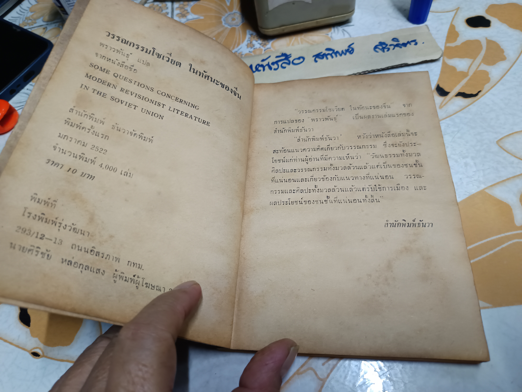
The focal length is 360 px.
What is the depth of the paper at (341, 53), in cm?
27.9
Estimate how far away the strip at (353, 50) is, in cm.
27.9
